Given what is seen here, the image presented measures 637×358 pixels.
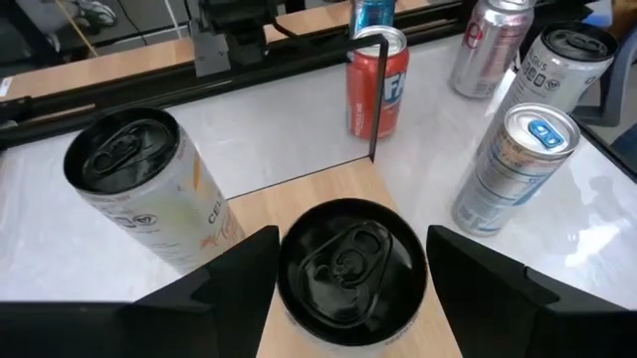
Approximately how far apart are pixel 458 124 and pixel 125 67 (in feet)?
1.722

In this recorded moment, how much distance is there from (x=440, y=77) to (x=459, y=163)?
6.41 inches

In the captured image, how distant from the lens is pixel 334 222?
0.416 feet

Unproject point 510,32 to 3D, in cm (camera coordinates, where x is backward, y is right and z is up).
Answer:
(-36.2, 21.4, 17.1)

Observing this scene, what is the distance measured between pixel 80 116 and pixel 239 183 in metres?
0.270

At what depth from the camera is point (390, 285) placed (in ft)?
0.363

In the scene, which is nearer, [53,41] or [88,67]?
[88,67]

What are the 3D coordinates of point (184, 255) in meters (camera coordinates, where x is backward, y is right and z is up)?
(-0.195, -0.083, -0.044)

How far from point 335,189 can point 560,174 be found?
269 millimetres

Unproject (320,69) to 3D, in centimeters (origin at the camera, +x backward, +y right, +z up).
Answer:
(-50.1, -0.1, 17.7)

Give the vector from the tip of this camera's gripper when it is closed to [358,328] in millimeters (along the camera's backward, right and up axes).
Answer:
(6, 2, -28)

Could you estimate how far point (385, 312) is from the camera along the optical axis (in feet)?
0.348

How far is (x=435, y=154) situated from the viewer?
39.7cm

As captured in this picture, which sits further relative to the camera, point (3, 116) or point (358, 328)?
point (3, 116)

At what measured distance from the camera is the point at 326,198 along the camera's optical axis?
31.5cm

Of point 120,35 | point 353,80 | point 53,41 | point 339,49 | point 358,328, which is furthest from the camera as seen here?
point 120,35

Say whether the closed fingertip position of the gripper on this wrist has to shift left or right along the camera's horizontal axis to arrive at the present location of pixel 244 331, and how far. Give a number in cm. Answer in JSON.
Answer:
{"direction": "left", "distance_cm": 2.8}

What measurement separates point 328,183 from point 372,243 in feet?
0.674

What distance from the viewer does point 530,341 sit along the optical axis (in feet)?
0.197

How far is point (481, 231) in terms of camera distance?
1.052 ft

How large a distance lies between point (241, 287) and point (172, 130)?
0.385 feet

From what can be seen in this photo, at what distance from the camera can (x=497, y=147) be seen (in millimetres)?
250

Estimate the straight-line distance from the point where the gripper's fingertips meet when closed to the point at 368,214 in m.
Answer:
0.021

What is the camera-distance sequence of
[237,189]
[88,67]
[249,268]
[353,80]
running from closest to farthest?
1. [249,268]
2. [353,80]
3. [237,189]
4. [88,67]

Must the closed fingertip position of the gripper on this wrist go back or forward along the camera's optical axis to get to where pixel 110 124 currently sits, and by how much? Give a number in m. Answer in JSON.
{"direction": "forward", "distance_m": 0.053}

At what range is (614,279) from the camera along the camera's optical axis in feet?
0.986
